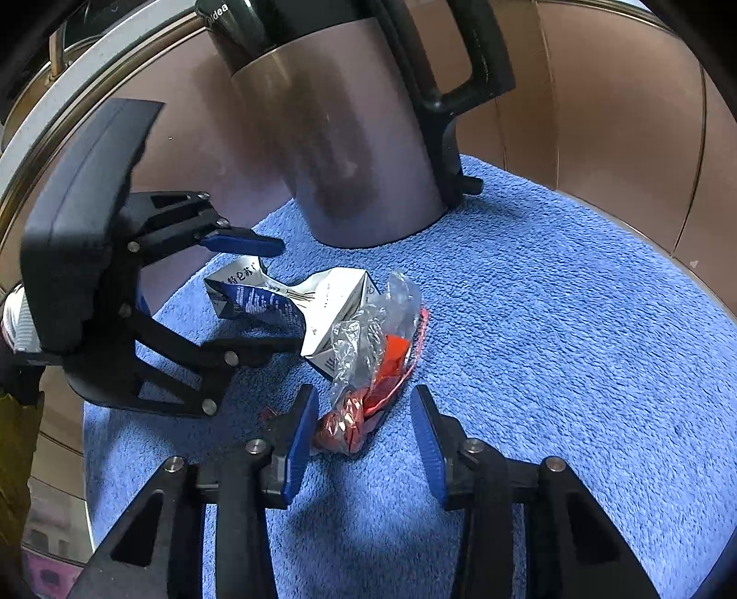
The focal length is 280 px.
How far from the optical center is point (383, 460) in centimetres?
12.0

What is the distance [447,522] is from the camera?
9.3 centimetres

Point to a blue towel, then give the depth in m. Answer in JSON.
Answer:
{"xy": [553, 323], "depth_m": 0.127}

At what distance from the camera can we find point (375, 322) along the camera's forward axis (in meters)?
0.125

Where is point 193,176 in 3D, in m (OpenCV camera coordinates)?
(-0.193, -0.163, 0.248)

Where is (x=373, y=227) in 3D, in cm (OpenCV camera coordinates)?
(0.7, -6.9, 20.4)

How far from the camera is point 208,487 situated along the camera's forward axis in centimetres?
6.4

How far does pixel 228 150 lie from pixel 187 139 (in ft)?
0.175

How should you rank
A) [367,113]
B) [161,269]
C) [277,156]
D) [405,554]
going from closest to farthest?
[405,554] → [367,113] → [277,156] → [161,269]

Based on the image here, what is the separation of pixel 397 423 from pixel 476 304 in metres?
0.078

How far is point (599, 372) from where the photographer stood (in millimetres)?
102

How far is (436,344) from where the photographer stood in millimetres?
144

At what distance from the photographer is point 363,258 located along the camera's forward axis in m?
0.205

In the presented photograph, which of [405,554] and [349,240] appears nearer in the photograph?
[405,554]

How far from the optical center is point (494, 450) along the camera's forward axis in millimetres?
73

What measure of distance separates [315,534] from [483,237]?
0.667ft

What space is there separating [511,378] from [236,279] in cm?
17.5

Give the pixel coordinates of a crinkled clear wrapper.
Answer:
(373,364)

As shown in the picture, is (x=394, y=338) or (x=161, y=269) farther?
(x=161, y=269)

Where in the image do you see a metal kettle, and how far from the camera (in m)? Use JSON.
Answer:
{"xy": [350, 152], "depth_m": 0.162}
